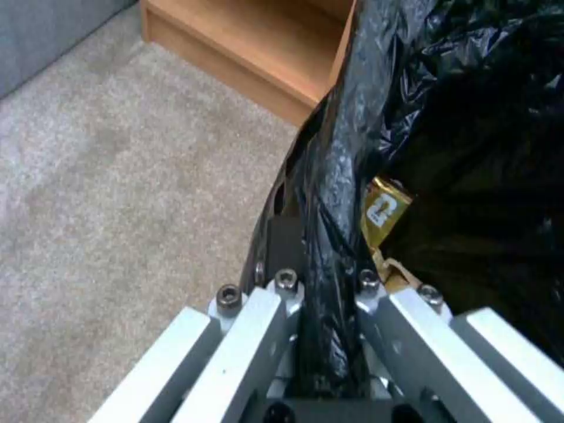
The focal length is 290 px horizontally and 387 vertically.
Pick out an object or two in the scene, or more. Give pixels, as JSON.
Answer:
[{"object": "black liner", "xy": [335, 194]}, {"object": "wrapper", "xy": [385, 212]}]

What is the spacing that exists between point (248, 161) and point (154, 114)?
177 millimetres

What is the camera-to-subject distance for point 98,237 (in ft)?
1.25

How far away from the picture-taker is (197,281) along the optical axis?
0.39 metres

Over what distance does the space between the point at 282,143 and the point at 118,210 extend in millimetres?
291

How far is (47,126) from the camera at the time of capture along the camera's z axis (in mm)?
441

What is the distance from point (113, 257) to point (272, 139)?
30.6cm

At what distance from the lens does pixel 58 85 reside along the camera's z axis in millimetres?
484

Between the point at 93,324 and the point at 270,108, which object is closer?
the point at 93,324

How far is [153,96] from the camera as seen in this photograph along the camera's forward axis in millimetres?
527

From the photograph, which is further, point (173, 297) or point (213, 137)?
point (213, 137)

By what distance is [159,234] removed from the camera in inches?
15.93

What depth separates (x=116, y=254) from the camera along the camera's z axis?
0.38 m

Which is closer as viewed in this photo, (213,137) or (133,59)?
(213,137)

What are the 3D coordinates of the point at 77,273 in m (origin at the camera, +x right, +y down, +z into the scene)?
(-0.252, 0.058, 0.354)

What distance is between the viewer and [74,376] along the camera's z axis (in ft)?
1.00

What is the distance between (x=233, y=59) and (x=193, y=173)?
19.2cm

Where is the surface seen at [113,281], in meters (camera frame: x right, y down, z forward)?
(-0.211, 0.067, 0.361)
